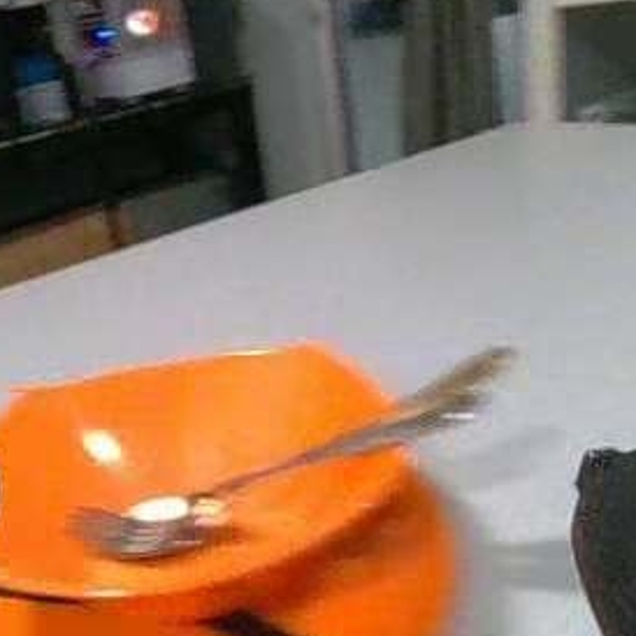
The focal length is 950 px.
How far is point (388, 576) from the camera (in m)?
0.354
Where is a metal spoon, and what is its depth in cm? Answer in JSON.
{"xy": [161, 525], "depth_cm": 39.1}
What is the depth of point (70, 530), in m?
0.394
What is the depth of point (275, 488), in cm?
40.0
